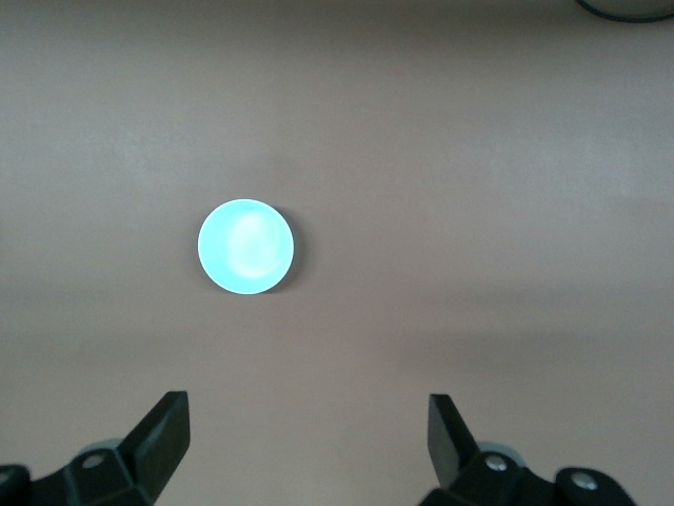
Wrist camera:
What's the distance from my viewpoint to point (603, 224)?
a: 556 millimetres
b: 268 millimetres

a

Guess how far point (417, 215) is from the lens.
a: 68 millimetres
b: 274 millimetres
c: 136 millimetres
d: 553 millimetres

d

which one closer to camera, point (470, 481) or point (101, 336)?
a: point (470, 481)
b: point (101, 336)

a

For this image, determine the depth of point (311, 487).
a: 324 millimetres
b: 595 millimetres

b

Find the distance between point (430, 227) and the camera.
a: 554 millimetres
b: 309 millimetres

a

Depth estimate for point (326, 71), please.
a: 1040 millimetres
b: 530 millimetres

b

